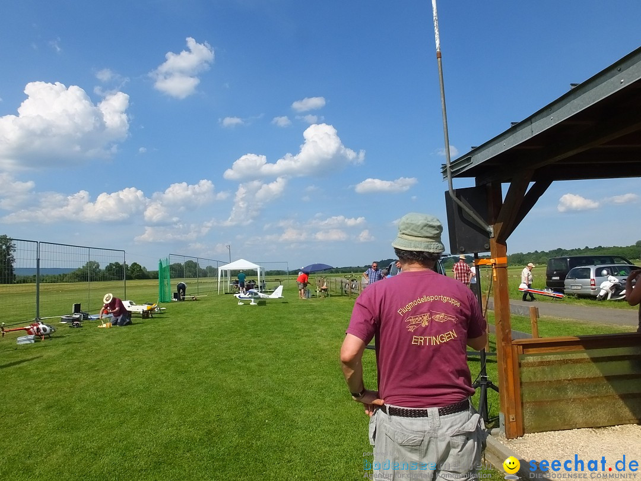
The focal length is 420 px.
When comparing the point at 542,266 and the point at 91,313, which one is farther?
the point at 542,266

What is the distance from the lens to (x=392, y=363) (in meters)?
2.01

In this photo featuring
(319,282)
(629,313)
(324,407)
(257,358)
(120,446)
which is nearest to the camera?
(120,446)

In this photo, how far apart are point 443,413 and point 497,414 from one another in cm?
376

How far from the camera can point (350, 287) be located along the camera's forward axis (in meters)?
24.8

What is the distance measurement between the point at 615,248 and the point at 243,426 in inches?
2051

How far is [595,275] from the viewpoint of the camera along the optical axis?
1886 centimetres

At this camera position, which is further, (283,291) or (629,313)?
(283,291)

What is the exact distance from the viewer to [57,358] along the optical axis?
911cm

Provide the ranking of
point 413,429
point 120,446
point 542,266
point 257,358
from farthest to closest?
point 542,266 → point 257,358 → point 120,446 → point 413,429

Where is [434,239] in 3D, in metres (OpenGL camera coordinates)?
(0.58, 0.00, -2.16)

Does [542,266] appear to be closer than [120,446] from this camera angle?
No

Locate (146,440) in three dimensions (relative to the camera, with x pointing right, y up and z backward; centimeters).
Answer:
(-195, -224, -472)

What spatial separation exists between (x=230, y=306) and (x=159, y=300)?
5.81 metres

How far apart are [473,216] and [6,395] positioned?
7237 mm

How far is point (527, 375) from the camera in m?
4.30

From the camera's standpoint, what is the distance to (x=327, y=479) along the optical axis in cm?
384

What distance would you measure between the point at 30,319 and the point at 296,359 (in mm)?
10820

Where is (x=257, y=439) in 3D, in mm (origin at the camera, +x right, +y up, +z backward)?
(-708, -2224, -4719)

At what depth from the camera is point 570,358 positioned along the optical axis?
174 inches

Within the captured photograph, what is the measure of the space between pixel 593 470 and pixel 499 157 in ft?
9.64

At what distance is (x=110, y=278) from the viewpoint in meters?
19.4

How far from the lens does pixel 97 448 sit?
454 centimetres
